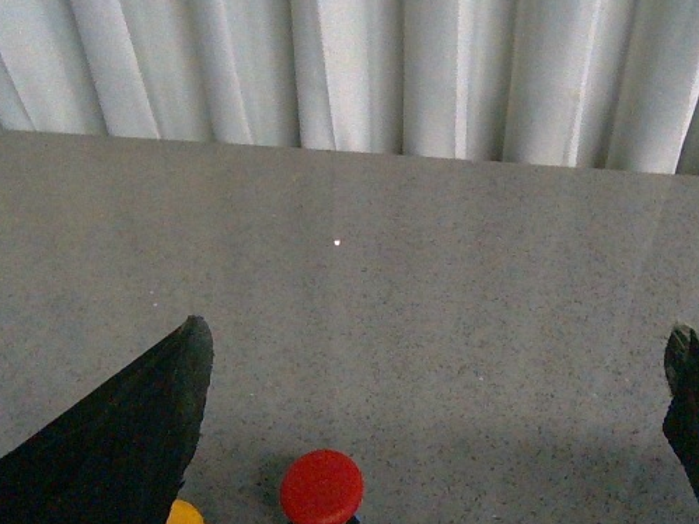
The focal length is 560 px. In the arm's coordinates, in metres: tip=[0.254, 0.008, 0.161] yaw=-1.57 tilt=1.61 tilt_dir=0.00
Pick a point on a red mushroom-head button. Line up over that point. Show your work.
Red mushroom-head button: pixel (324, 491)
Going straight down, the gripper lands: below the picture
Gap right in the picture ≈ -0.032 m
Gap up in the picture ≈ 0.085 m
Picture right, in the arm's axes = (cos(yaw), sin(yaw)) = (cos(-1.57), sin(-1.57)) = (0.001, -1.000)
Picture up, in the arm's axes = (-sin(yaw), cos(yaw)) = (1.000, 0.001)
Move = gap right · picture right + gap up · picture up = -0.032 · (0.001, -1.000) + 0.085 · (1.000, 0.001) = (0.085, 0.032) m
New position = tip + move = (0.254, 0.008) + (0.085, 0.032) = (0.339, 0.040) m
Distance to move = √(0.085² + 0.032²) = 0.091 m
Lined up before moving (within 0.02 m)? 0.091 ≥ 0.02, so no
